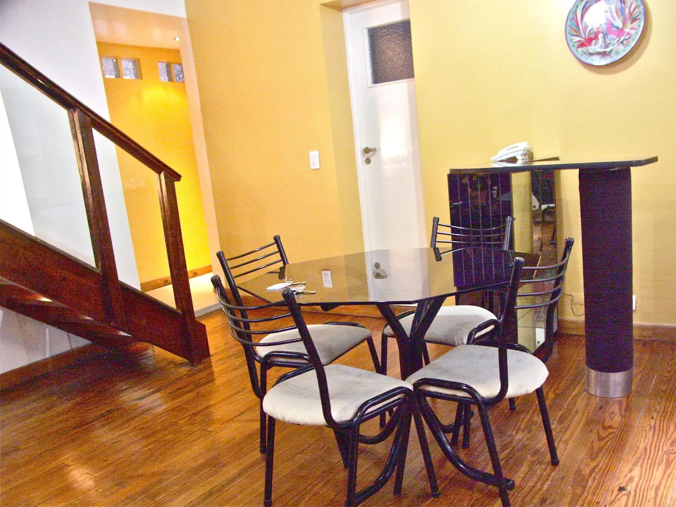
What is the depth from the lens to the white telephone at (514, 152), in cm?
318.4
